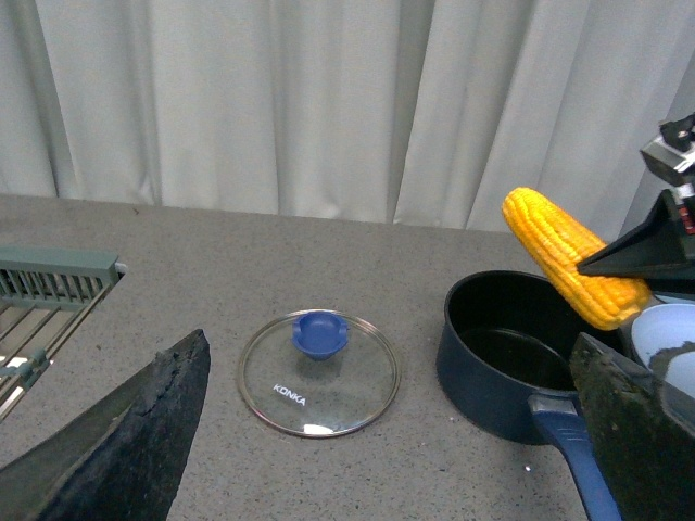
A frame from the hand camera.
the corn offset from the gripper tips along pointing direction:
200 mm
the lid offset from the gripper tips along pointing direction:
263 mm
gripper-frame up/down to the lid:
Down: 259 mm
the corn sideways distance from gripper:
Right: 143 mm
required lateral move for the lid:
Left
